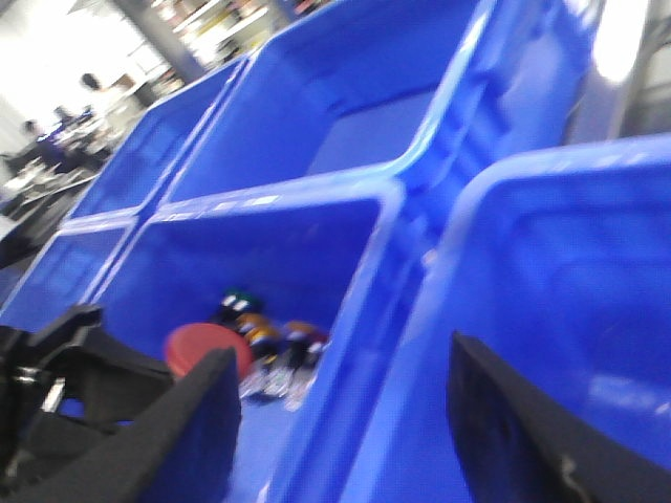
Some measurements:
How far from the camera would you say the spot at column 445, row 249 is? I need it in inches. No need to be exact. 10 in
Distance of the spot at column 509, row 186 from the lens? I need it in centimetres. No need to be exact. 25 cm
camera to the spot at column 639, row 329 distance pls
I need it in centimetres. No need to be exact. 32 cm
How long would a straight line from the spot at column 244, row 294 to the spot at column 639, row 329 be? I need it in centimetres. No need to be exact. 42 cm
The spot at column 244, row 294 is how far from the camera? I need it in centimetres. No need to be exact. 61 cm
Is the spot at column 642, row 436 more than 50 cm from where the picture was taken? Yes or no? no
